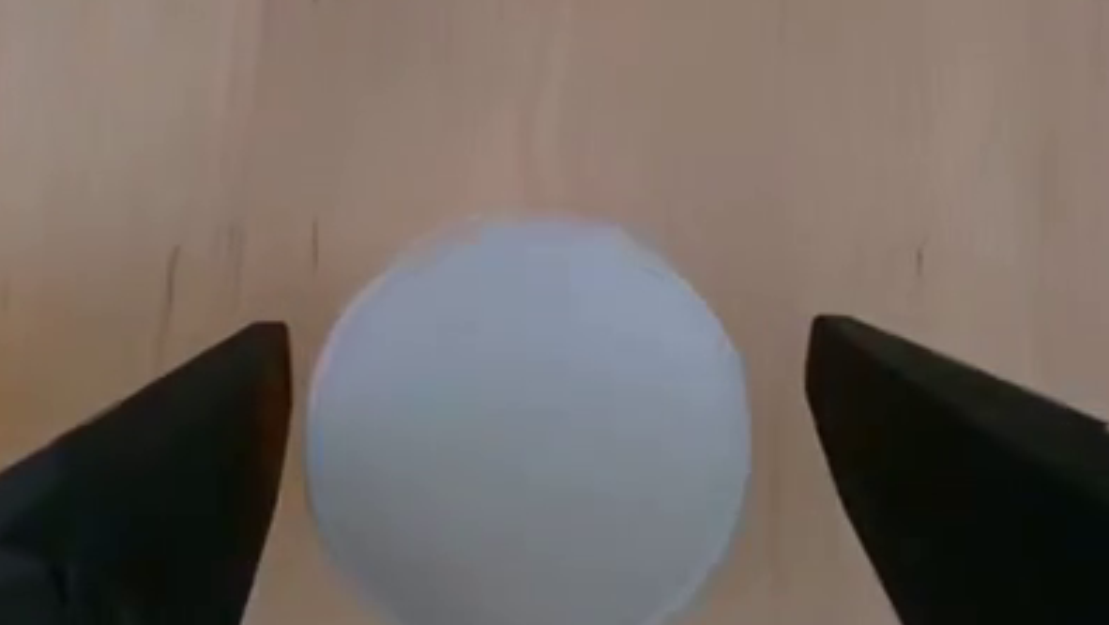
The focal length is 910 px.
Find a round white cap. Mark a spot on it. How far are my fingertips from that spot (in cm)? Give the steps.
Where the fingertips would meet: at (565, 362), depth ≈ 10.9 cm
Round white cap: at (527, 440), depth ≈ 8.5 cm
Ahead = object depth - fingertip depth = 8.5 - 10.9 = -2.4 cm
Right of the fingertips ≈ -0.6 cm
Down from the fingertips ≈ 0.3 cm
Distance = √(ahead² + right² + down²) = √((-2.4)² + (-0.6)² + 0.3²) = 2.5 cm
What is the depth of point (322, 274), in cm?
15.5
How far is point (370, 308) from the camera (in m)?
0.087
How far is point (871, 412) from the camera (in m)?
0.094
